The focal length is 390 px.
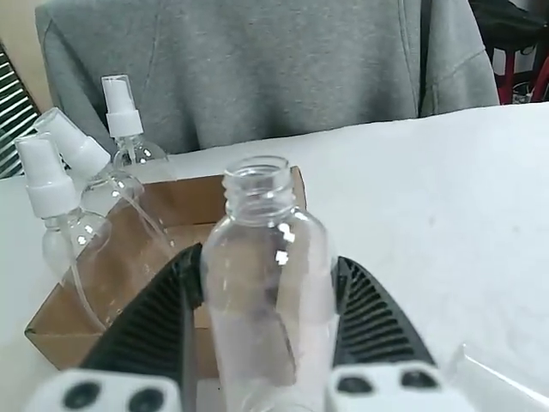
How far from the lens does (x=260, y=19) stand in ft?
1.302

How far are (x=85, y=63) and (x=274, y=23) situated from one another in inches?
9.39

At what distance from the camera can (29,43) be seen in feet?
2.672

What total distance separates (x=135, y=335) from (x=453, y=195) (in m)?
0.308

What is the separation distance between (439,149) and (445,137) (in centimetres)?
2.6

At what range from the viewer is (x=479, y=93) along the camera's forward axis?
0.443 metres

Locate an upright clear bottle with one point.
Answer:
(268, 283)

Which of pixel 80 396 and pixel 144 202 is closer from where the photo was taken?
pixel 80 396

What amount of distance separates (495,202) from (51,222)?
31.7 centimetres

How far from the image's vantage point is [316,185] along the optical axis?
38.7 centimetres

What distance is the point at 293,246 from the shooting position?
0.382 ft

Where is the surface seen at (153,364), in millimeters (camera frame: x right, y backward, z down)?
(-27, -82, 33)

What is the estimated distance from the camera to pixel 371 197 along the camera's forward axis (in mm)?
354

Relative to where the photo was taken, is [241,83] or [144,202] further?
[241,83]

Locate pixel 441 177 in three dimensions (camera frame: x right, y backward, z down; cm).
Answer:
(14.7, -35.9, -2.7)

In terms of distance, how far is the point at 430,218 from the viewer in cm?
31.7

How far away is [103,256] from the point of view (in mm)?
235

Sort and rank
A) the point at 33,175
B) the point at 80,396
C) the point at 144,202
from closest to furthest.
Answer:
the point at 80,396, the point at 33,175, the point at 144,202
